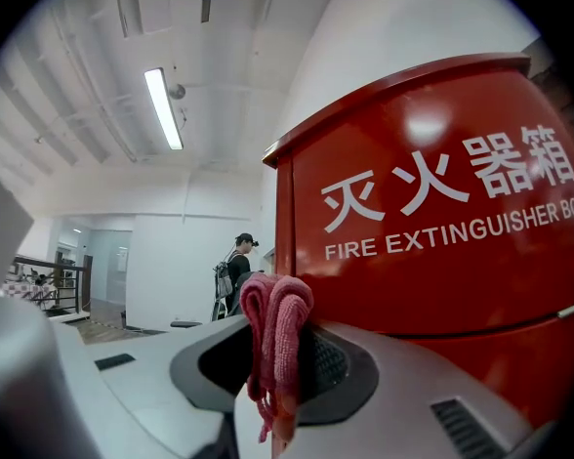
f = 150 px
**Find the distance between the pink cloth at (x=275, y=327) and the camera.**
7.7cm.

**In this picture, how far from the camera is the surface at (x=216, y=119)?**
184.2cm.

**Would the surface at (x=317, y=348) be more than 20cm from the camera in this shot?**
No.

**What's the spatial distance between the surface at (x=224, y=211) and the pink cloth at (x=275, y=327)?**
281.4cm.

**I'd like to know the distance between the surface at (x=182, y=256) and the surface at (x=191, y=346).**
273.2cm.

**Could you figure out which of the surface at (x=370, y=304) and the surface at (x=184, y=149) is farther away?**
The surface at (x=184, y=149).

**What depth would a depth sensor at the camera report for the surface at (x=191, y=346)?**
4.8cm.

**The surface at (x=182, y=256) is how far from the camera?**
212.6cm.

